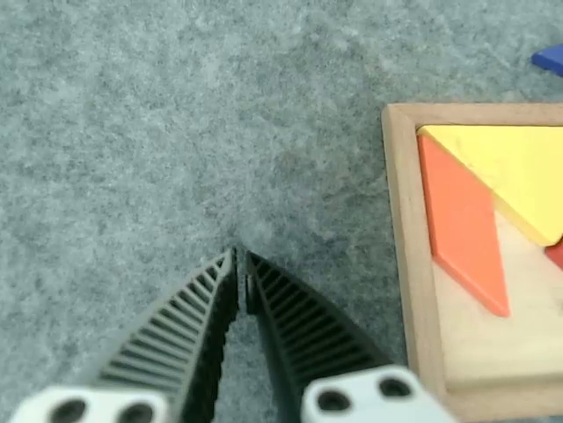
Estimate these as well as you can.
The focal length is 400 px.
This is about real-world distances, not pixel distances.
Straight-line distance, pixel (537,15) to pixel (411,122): 96 millimetres.
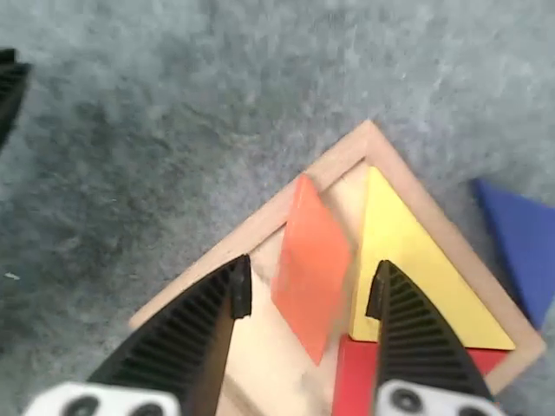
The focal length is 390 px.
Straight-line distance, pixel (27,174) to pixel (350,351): 144 millimetres.
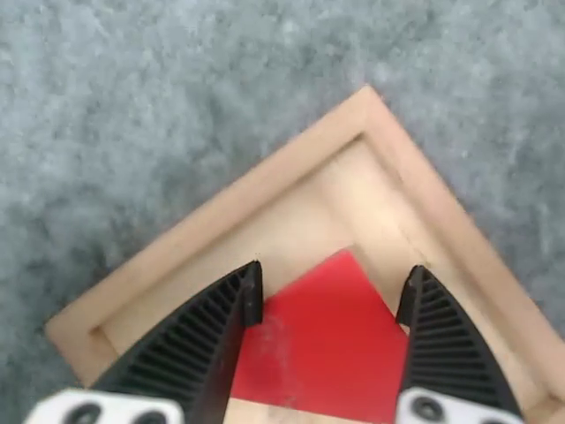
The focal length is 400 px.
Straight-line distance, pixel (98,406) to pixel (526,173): 129 millimetres.
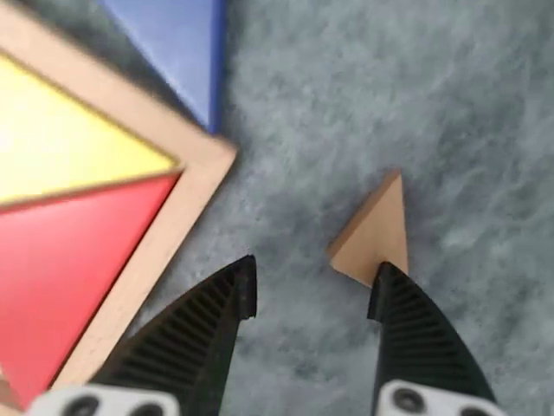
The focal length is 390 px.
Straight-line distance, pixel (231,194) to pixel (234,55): 39 millimetres.
